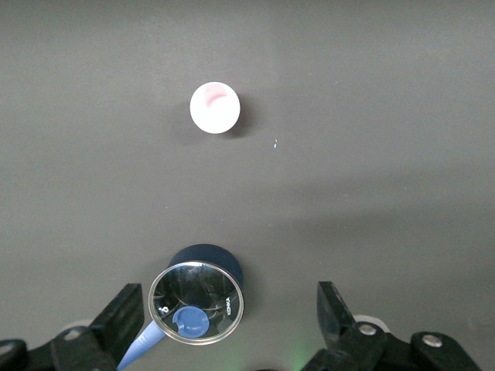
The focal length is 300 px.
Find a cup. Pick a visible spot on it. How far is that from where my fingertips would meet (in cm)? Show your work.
Where the fingertips would meet: pixel (231, 302), depth: about 16.4 cm
Cup: pixel (214, 107), depth: about 46.9 cm
Ahead = object depth - fingertip depth = 46.9 - 16.4 = 30.5 cm
Right of the fingertips: about -4.5 cm
Down from the fingertips: about -18.9 cm
Total distance = sqrt(ahead^2 + right^2 + down^2) = sqrt(30.5^2 + (-4.5)^2 + (-18.9)^2) = 36.2 cm
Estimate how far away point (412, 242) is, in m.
0.587
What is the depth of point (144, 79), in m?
0.520
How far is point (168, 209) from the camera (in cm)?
58.0
